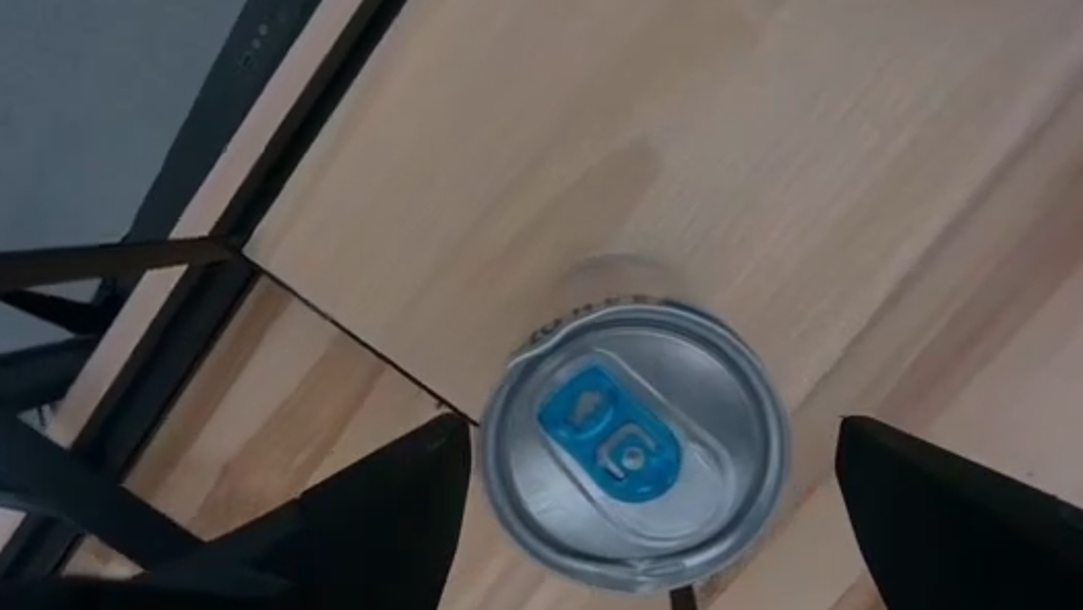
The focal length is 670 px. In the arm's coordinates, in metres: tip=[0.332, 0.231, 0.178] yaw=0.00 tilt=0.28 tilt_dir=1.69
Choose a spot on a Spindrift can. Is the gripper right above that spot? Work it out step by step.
Spindrift can: pixel (633, 429)
Spot straight below the gripper: (659, 441)
Gap right in the picture ≈ -0.005 m
Gap up in the picture ≈ 0.002 m
Picture right, in the arm's axes = (cos(yaw), sin(yaw)) = (cos(0.00), sin(0.00)) = (1.000, 0.000)
Picture up, in the arm's axes = (-sin(yaw), cos(yaw)) = (0.000, 1.000)
Move = gap right × picture right + gap up × picture up = -0.005 × (1.000, 0.000) + 0.002 × (0.000, 1.000) = (-0.005, 0.002) m
New position = tip + move = (0.332, 0.231) + (-0.005, 0.002) = (0.327, 0.233) m
Distance to move = √((-0.005)² + 0.002²) = 0.005 m
Lined up (within 0.02 m)? 0.005 < 0.02, so yes
